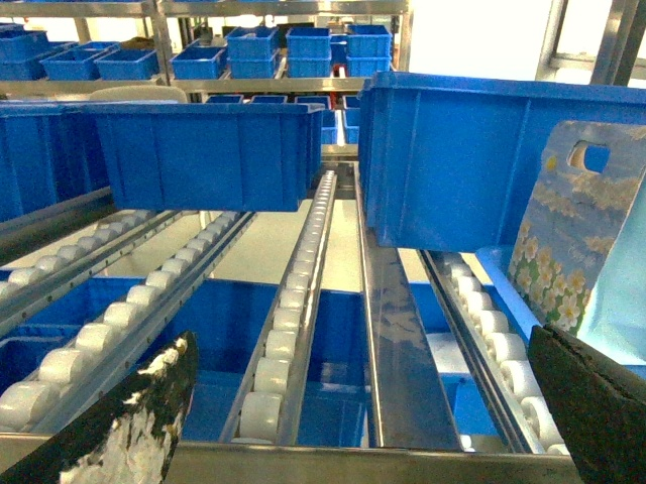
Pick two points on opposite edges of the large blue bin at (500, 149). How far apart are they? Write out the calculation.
Physical size ≈ 16.1 cm
Opposite edges: (494, 244), (505, 80)
Apparent size = √((505 − 494)² + (244 − 80)²) = 164 px
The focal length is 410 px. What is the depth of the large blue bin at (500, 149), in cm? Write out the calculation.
Distance from the camera = focal length × physical size / apparent size = 410 × 16.1 / 164 = 40.3 cm
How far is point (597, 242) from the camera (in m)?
0.261
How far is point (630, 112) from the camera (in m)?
0.374
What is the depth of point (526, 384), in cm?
26.3
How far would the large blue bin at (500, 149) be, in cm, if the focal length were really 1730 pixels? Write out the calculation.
Distance from the camera = focal length × physical size / apparent size = 1730 × 16.1 / 164 = 169.8 cm
